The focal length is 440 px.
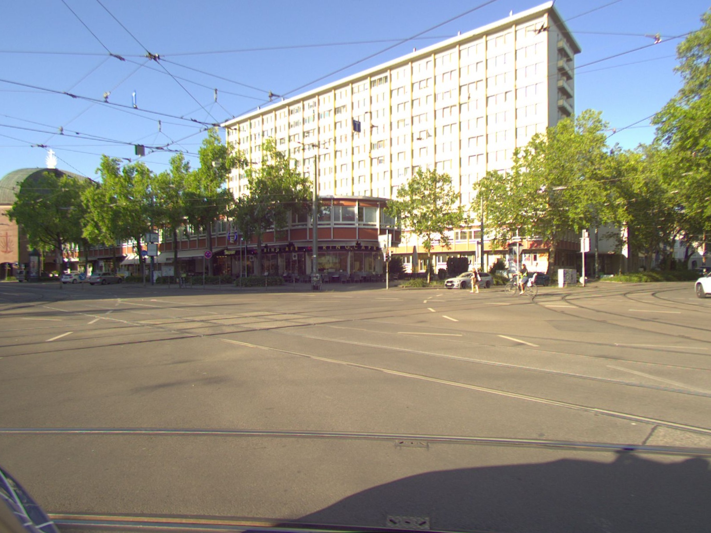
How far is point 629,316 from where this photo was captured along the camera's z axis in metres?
7.91

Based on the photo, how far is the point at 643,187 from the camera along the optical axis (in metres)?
55.2

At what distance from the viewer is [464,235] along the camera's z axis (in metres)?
67.9

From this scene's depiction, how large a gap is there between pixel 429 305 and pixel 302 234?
35958mm

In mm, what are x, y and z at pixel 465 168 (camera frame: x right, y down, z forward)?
(17452, -15064, 69995)

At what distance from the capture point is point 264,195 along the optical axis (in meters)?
38.7

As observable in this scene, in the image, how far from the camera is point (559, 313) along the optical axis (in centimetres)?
828

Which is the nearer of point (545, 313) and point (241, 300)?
point (545, 313)

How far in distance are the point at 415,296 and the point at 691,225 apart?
85213 millimetres

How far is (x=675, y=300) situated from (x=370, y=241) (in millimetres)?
40680

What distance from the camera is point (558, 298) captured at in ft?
36.4

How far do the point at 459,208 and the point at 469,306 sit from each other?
97.0 ft

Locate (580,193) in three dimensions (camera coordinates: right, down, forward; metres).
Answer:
(21.46, -6.74, 42.13)

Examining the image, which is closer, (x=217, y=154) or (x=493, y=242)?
(x=217, y=154)

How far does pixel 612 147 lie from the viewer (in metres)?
41.9

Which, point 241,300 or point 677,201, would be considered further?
point 677,201

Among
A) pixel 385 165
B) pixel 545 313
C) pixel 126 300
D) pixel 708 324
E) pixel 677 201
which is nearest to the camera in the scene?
pixel 708 324

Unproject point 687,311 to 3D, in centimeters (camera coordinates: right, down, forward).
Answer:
(648, 86, 858)

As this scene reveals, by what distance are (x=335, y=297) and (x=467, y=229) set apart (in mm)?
59452

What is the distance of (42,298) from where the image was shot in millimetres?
10558

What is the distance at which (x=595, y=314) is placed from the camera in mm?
8177

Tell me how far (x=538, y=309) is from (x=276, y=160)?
36029mm

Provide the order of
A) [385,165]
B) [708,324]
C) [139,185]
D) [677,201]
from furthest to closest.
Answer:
[385,165] > [677,201] > [139,185] > [708,324]
